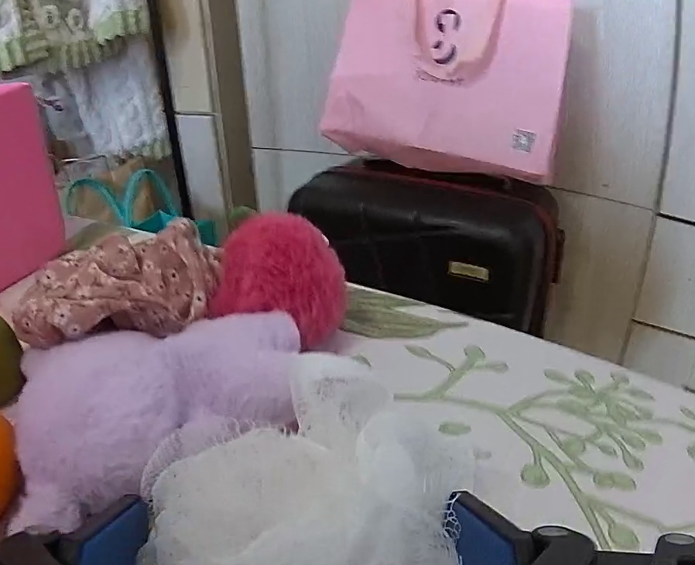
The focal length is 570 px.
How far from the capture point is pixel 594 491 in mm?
169

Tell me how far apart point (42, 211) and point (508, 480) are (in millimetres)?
287

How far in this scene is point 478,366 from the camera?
227 millimetres

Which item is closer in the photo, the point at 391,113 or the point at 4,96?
the point at 4,96

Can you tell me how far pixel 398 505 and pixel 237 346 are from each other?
81mm

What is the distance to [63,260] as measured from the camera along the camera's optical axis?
21.9 cm

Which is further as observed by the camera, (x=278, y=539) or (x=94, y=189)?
(x=94, y=189)

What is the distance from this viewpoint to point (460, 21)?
0.696 meters

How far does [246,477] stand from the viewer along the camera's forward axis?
12.0 centimetres

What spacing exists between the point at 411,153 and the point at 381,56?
14.3 cm

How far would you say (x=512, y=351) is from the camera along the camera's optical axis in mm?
236

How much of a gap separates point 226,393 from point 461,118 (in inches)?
24.13

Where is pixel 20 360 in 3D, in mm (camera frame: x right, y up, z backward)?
(-134, -28, -209)

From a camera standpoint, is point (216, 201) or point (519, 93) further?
point (216, 201)

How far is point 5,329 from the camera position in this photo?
20.5 cm

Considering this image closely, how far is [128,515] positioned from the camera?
110 millimetres

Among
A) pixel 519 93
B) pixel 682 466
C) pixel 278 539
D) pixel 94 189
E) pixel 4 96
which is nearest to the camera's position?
pixel 278 539

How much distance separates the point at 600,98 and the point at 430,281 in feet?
1.215

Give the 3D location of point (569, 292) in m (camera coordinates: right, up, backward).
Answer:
(0.362, -0.007, -0.897)

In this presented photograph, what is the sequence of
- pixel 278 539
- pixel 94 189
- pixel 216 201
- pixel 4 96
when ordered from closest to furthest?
pixel 278 539
pixel 4 96
pixel 94 189
pixel 216 201

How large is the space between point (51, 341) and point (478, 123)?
609 mm

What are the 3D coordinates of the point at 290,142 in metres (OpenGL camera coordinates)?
(-0.097, 0.251, -1.009)

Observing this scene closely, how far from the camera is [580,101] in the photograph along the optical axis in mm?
757
